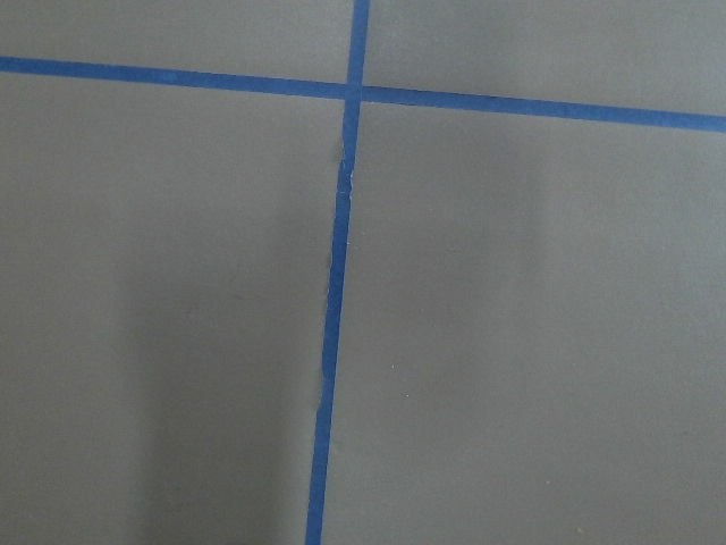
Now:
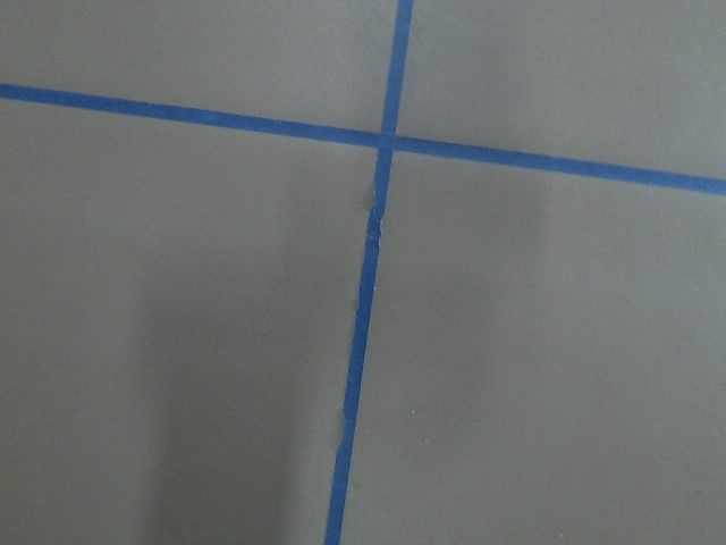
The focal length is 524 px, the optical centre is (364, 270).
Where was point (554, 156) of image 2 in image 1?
[527, 98]
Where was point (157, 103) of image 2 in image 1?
[114, 65]
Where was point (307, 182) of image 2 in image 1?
[273, 138]
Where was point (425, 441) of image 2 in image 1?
[406, 396]
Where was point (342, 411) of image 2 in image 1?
[320, 370]
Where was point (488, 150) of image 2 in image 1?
[458, 96]
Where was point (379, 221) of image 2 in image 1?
[349, 176]
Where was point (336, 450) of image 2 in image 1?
[316, 409]
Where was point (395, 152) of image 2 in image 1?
[362, 103]
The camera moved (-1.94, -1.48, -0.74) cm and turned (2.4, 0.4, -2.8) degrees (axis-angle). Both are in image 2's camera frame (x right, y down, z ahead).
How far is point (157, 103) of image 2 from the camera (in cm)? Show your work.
Same point in image 1: (114, 65)
Lens distortion: small
Corrected for the turn = (114, 65) rotated by (-2.4, -0.4, 2.8) degrees = (123, 77)
Disparity in x = 123 - 157 = -34 px
Pixels from centre = 123 - 364 = -241 px
Depth = (focal length * move right - pixels from centre * move ahead) / disparity = (524 * (-1.94) - (-241) * (-0.74)) / (-34) = (-1016.56 - 178.34) / (-34) = -1194.9 / (-34) = 35.1 cm
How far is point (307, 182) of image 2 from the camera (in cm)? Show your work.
Same point in image 1: (273, 138)
Lens distortion: small
Corrected for the turn = (273, 138) rotated by (-2.4, -0.4, 2.8) degrees = (276, 157)
Disparity in x = 276 - 307 = -31 px
Pixels from centre = 276 - 364 = -88 px
Depth = (focal length * move right - pixels from centre * move ahead) / disparity = (524 * (-1.94) - (-88) * (-0.74)) / (-31) = (-1016.56 - 65.12) / (-31) = -1081.68 / (-31) = 34.9 cm
